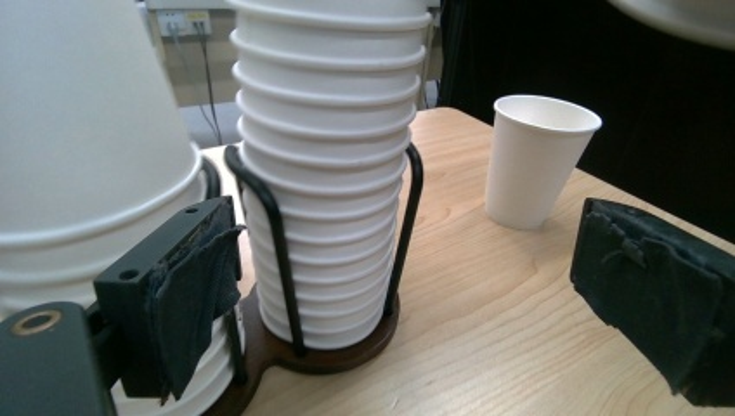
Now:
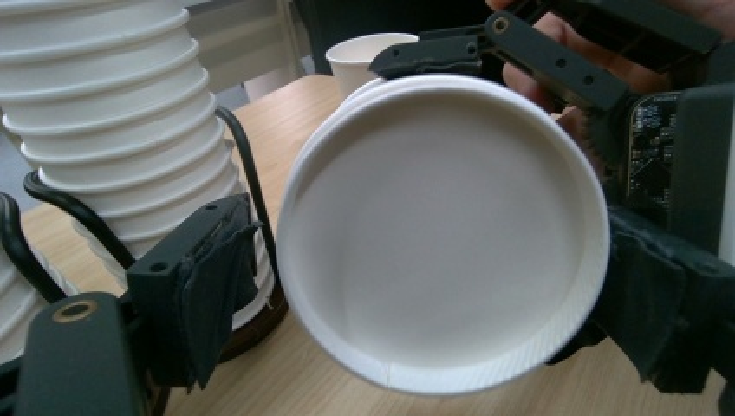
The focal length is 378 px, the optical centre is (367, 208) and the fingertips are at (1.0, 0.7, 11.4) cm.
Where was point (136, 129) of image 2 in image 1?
[348, 146]
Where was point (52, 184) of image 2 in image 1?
[251, 167]
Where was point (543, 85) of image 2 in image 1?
out of view
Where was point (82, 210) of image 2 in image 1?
[268, 199]
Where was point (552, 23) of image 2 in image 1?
out of view
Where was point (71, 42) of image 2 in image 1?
[340, 59]
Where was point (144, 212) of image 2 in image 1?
[317, 220]
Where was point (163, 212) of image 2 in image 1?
[332, 225]
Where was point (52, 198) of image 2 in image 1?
[248, 179]
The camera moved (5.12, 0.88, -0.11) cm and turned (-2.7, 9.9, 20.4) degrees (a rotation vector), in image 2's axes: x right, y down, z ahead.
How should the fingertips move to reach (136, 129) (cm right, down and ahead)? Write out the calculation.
In image 1: (348, 146)
Lens distortion: small
With the camera's turn undone = (348, 146) rotated by (2.7, -9.9, -20.4) degrees = (258, 149)
Parallax in x = 258 - 136 = 122 px
Pixels from centre = 258 - 367 = -109 px
Depth = (focal length * move right - pixels from centre * move ahead) / parallax = (378 * 5.12 - (-109) * (-0.11)) / 122 = (1935.36 - 11.99) / 122 = 1923.37 / 122 = 15.8 cm
Right of the camera = (x - centre x) * depth / focal length = (136 - 367) * 15.8 / 378 = -9.7 cm
Down from the camera = (y - centre y) * depth / focal length = (129 - 208) * 15.8 / 378 = -3.3 cm
Offset = (right, down, depth) - fingertips = (-9.7, -3.3, 15.8) - (1.0, 0.7, 11.4) = (-10.7, -4.0, 4.4) cm
Between the fingers? no
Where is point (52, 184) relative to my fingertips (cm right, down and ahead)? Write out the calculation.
In image 1: (251, 167)
Lens distortion: small
With the camera's turn undone = (251, 167) rotated by (2.7, -9.9, -20.4) degrees = (164, 204)
Parallax in x = 164 - 52 = 112 px
Pixels from centre = 164 - 367 = -203 px
Depth = (focal length * move right - pixels from centre * move ahead) / parallax = (378 * 5.12 - (-203) * (-0.11)) / 112 = (1935.36 - 22.33) / 112 = 1913.03 / 112 = 17.1 cm
Right of the camera ~ -14.4 cm
Down from the camera ~ -1.1 cm
Offset = (right, down, depth) - fingertips = (-14.4, -1.1, 17.1) - (1.0, 0.7, 11.4) = (-15.4, -1.8, 5.7) cm
Between the fingers? no
